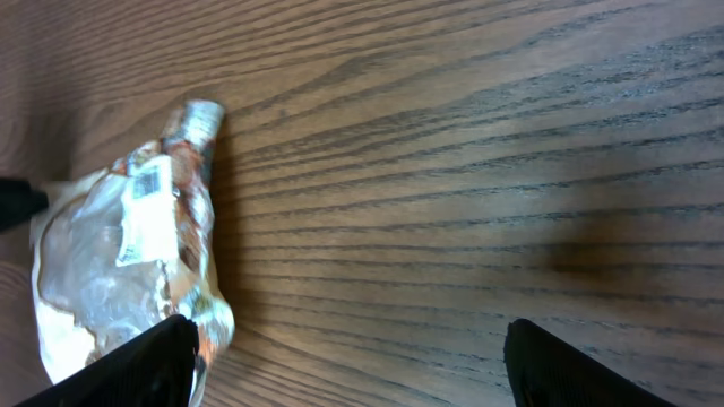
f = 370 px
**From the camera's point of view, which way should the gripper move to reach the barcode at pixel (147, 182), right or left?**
left

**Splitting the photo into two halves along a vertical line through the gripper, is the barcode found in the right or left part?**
left

